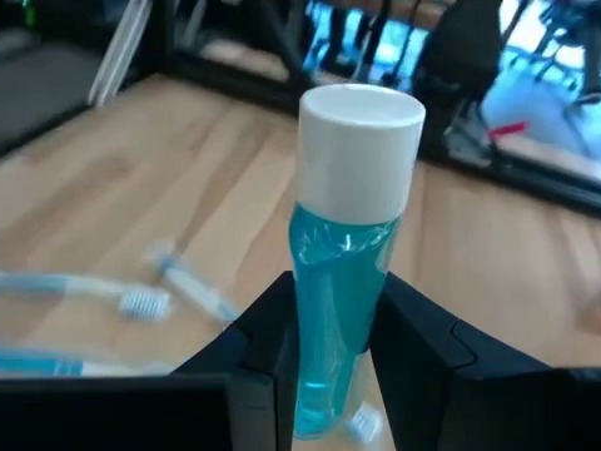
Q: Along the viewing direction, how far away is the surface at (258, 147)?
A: 17.6 inches.
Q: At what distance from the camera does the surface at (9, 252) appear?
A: 10.9 inches.
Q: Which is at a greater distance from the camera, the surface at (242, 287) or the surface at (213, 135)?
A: The surface at (213, 135).
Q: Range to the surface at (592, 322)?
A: 13.6 inches.
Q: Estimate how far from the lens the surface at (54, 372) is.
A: 8.7 inches.
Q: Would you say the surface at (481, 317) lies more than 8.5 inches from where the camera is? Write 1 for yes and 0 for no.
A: 1
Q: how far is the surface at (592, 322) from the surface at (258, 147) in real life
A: 14.0 inches.
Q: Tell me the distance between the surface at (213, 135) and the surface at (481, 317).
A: 12.6 inches.
